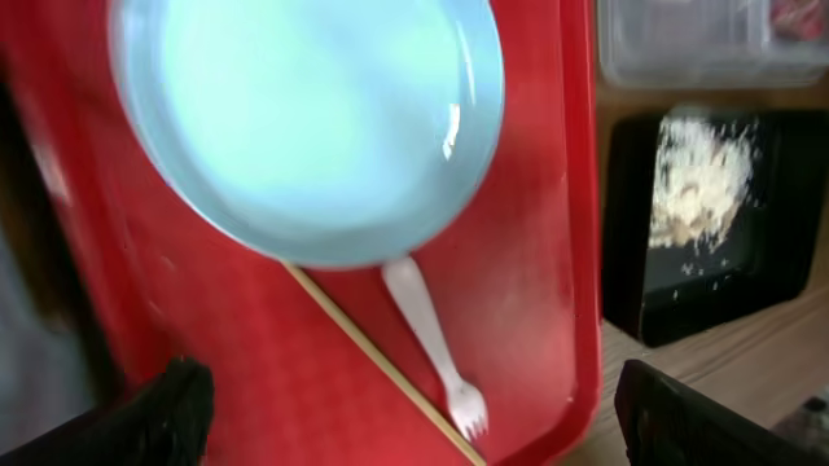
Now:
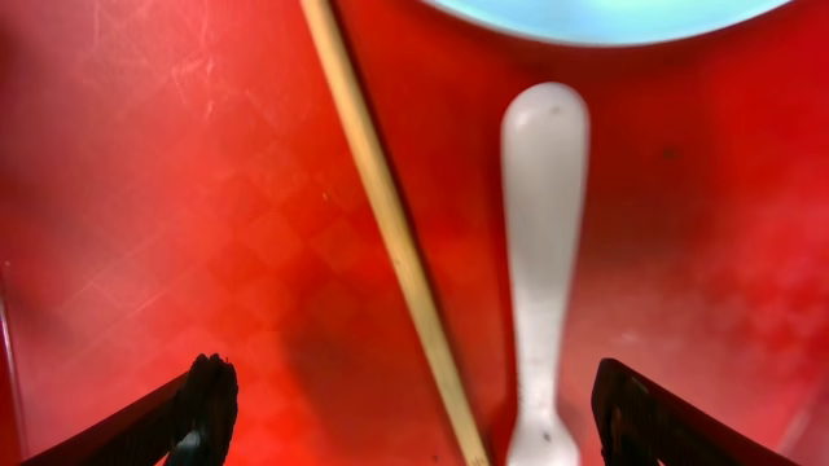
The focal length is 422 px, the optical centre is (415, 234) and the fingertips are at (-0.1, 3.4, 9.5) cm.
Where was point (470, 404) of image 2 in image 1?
[422, 394]
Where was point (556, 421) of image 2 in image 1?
[463, 382]
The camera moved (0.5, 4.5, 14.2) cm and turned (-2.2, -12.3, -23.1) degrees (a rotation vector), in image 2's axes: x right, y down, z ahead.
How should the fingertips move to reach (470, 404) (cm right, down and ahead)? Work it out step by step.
In image 1: (422, 394)
Lens distortion: small
Without the rotation = (422, 394) rotated by (2.2, 12.3, 23.1) degrees = (450, 386)
Disparity in x = 450 - 470 = -20 px
Pixels from centre = 450 - 415 = 35 px
Depth = (focal length * move right - pixels from centre * move ahead) / disparity = (422 * 0.5 - 35 * 14.2) / (-20) = (211 - 497) / (-20) = -286 / (-20) = 14.3 cm
Right of the camera = (x - centre x) * depth / focal length = (470 - 415) * 14.3 / 422 = 1.9 cm
Down from the camera = (y - centre y) * depth / focal length = (404 - 234) * 14.3 / 422 = 5.8 cm
From the fingertips = (right, down, depth) - fingertips = (1.9, 5.8, 14.3) - (-0.1, 3.4, 9.5) = (2.0, 2.4, 4.8) cm
If I closed now, would that point be between the fingertips? no
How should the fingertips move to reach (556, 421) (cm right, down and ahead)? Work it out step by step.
In image 1: (463, 382)
Lens distortion: small
Without the rotation = (463, 382) rotated by (2.2, 12.3, 23.1) degrees = (493, 394)
Disparity in x = 493 - 556 = -63 px
Pixels from centre = 493 - 415 = 78 px
Depth = (focal length * move right - pixels from centre * move ahead) / disparity = (422 * 0.5 - 78 * 14.2) / (-63) = (211 - 1107.6) / (-63) = -896.6 / (-63) = 14.2 cm
Right of the camera = (x - centre x) * depth / focal length = (556 - 415) * 14.2 / 422 = 4.7 cm
Down from the camera = (y - centre y) * depth / focal length = (421 - 234) * 14.2 / 422 = 6.3 cm
From the fingertips = (right, down, depth) - fingertips = (4.7, 6.3, 14.2) - (-0.1, 3.4, 9.5) = (4.8, 2.9, 4.7) cm
If I closed now, would that point be between the fingertips? no
